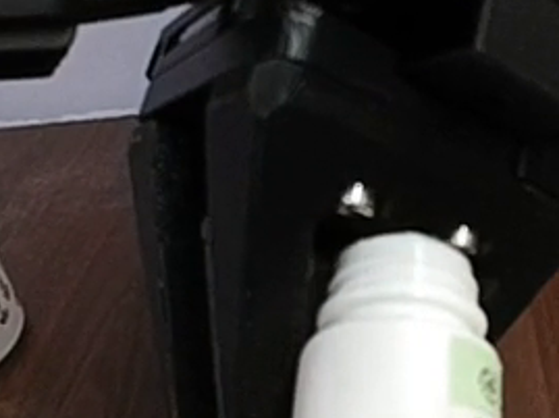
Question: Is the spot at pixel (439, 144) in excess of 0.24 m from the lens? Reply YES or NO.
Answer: NO.

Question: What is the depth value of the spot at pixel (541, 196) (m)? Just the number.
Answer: 0.11

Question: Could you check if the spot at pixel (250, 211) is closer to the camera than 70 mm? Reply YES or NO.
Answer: NO.

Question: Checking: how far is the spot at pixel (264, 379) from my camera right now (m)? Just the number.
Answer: 0.10

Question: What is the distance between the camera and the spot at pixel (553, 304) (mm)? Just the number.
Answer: 371

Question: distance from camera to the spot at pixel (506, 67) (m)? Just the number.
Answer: 0.09

